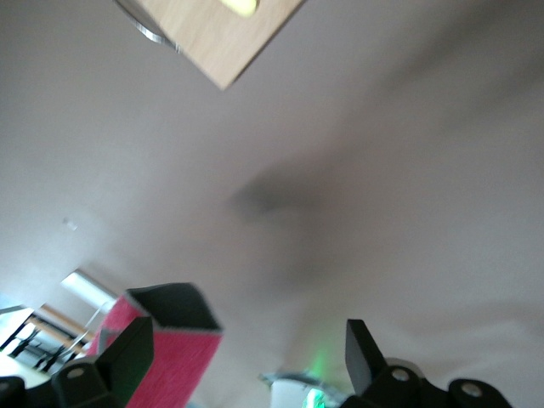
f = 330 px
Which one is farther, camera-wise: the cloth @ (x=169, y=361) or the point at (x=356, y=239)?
point at (x=356, y=239)

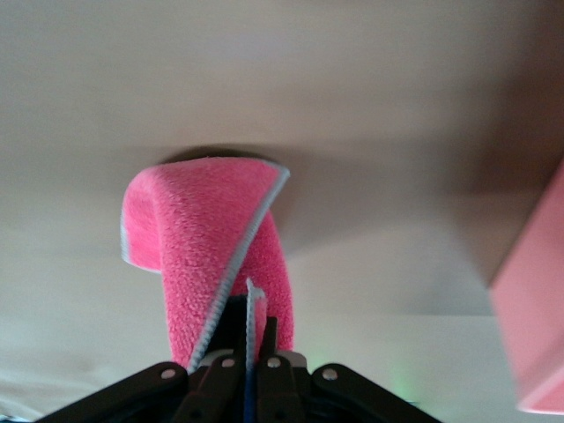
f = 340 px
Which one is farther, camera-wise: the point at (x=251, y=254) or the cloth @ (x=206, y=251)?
point at (x=251, y=254)

